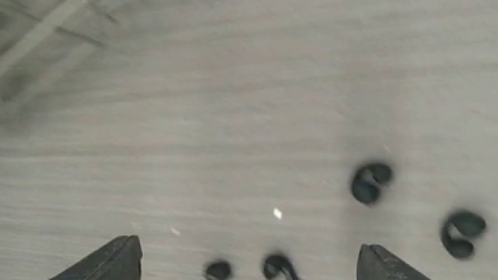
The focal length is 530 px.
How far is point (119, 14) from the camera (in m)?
0.394
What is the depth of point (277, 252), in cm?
34.4
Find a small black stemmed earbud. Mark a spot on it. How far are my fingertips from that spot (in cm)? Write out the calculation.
Where the fingertips would meet: at (246, 259), depth ≈ 14.9 cm
Small black stemmed earbud: at (462, 226), depth ≈ 28.8 cm
Forward = object depth − fingertip depth = 28.8 − 14.9 = 13.9 cm
Right of the fingertips ≈ 11.6 cm
Down from the fingertips ≈ -0.1 cm
Total distance = √(forward² + right² + down²) = √(13.9² + 11.6² + (-0.1)²) = 18.1 cm
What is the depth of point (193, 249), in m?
0.371
